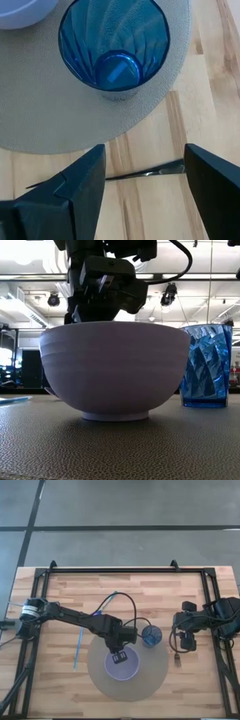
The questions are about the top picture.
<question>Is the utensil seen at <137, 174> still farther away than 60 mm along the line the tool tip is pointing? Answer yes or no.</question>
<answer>Yes.</answer>
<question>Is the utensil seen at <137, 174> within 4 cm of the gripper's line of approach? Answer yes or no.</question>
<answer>No.</answer>
